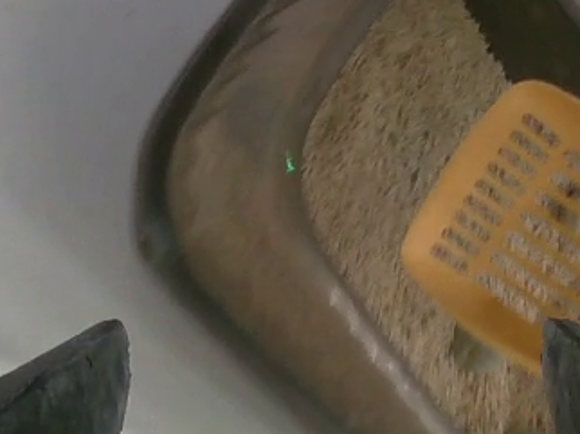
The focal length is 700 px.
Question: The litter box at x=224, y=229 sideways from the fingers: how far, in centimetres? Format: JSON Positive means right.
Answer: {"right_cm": -3.8}

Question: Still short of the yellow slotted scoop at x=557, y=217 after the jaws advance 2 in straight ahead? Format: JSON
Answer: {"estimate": true}

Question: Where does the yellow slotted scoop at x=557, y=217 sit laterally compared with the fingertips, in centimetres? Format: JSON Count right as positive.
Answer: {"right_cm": 9.2}

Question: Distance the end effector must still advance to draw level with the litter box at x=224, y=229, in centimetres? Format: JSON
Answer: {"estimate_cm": 7.5}

